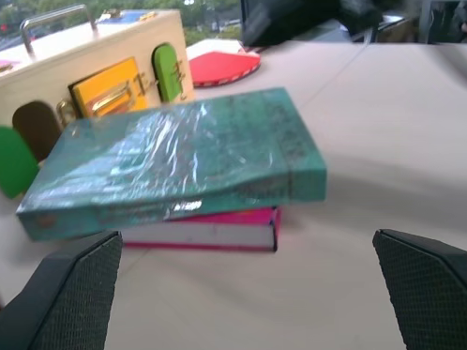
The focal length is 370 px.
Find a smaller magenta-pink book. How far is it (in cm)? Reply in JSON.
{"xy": [250, 229], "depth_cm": 27.0}
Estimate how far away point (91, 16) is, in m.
0.42
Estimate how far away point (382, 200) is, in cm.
31.0
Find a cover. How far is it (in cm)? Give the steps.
Position in the image: (234, 152)
Endpoints: (33, 183), (313, 142)
Span in the image = sqrt((313 - 33)^2 + (183 - 142)^2) = 283 px
True span ≈ 22.7 cm
Depth = focal length * true span / span in the image = 370 * 22.7 / 283 = 29.7 cm
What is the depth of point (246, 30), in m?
0.27
